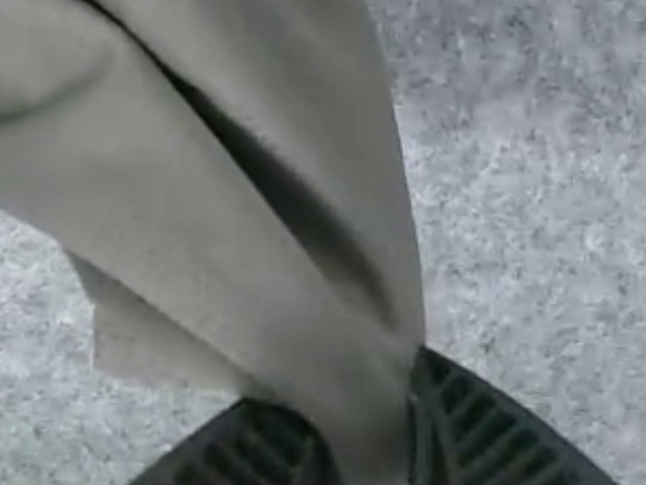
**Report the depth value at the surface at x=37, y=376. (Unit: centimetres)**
I'd estimate 26.1cm.

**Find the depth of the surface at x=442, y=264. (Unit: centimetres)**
Roughly 24.2cm.

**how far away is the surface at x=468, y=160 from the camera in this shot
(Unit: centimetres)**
Approximately 23.2cm.

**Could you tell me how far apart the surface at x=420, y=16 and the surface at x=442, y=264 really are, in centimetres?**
Estimated: 6.2cm.

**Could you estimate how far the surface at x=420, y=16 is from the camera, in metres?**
I'd estimate 0.221m.

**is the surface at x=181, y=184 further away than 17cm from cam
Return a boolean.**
false

